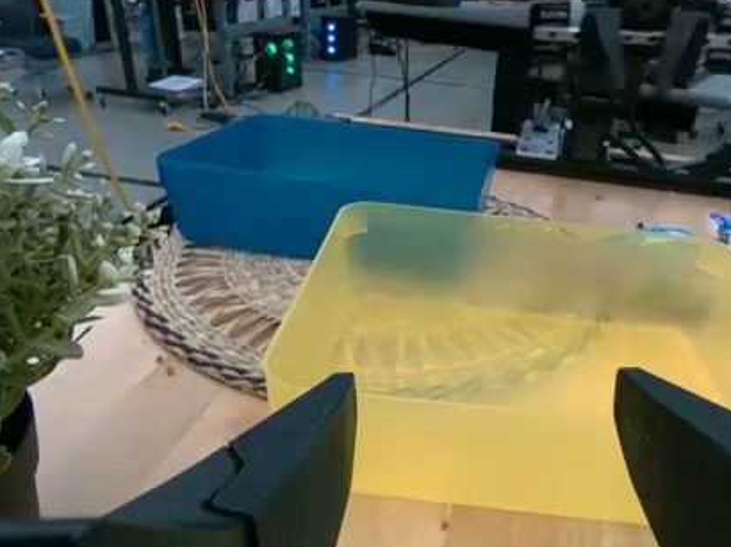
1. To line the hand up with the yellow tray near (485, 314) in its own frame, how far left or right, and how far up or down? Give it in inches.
It's 1.2 inches right and 4.1 inches down.
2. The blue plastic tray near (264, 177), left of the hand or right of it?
From what I can see, left.
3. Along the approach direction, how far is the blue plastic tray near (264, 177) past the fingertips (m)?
I'd say 0.332 metres.
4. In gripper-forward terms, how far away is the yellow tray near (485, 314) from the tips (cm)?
Something like 28.4 centimetres.
